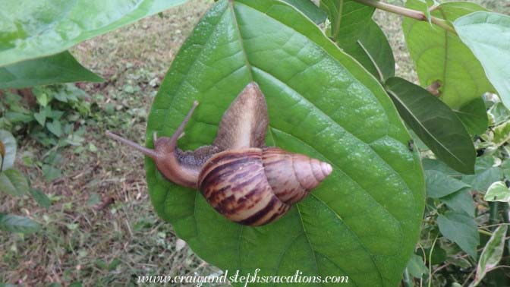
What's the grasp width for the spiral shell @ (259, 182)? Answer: 4.1 cm
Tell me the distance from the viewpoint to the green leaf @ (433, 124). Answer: 41.1 cm
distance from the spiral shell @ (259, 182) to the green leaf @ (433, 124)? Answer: 12.6 cm
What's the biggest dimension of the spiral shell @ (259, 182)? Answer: 7.2 cm
